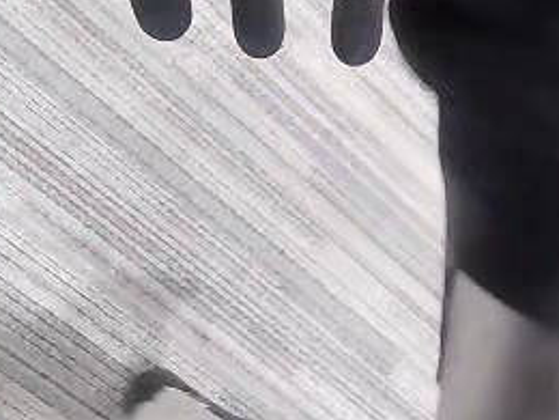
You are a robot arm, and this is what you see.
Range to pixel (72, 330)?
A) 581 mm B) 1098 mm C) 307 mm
A) 581 mm
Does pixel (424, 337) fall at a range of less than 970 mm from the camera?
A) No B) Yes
B) Yes
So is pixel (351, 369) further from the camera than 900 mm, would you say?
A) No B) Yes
A) No
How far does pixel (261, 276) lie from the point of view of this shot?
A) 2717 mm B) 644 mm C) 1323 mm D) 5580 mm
B) 644 mm
